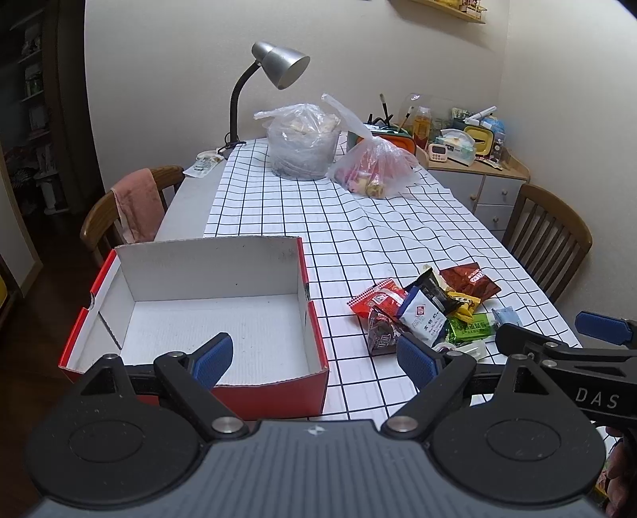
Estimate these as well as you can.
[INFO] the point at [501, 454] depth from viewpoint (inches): 1.7
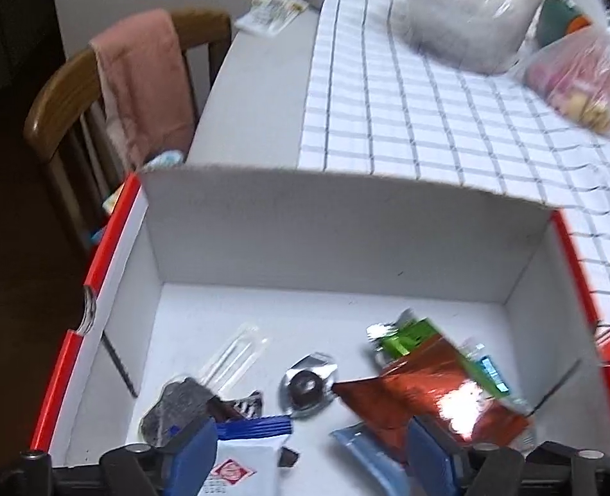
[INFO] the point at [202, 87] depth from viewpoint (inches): 34.1
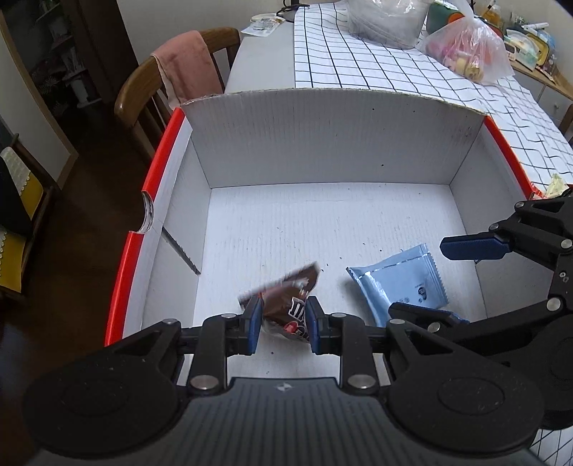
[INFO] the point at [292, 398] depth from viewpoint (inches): 2.1
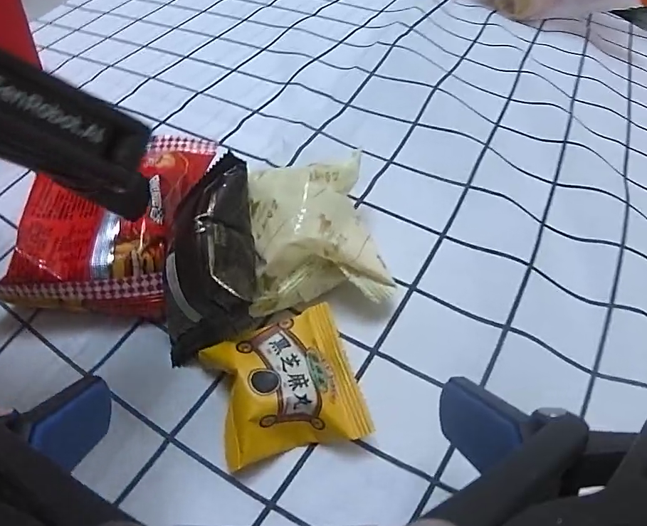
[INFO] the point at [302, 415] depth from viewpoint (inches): 7.1
